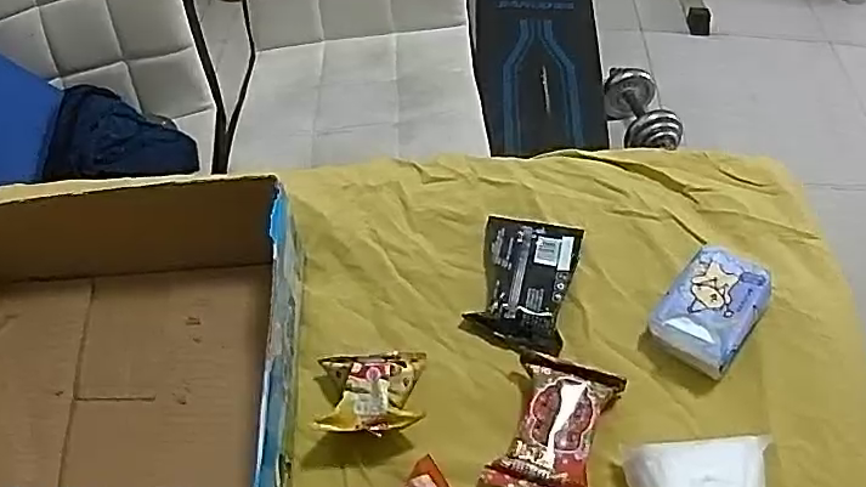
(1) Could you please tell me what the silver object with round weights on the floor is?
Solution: A dumbbell
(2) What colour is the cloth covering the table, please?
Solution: Yellow
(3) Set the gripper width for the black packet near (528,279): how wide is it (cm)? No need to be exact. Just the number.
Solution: 7
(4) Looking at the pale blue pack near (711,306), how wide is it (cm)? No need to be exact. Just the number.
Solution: 7
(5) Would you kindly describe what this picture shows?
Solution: Several small packets and an open cardboard box sit on a cloth-covered table, with pale cushioned chairs and a dumbbell on the tiled floor behind it.
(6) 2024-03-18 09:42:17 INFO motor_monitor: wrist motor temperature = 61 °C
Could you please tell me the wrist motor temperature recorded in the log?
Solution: The wrist motor temperature recorded is 61 °C.
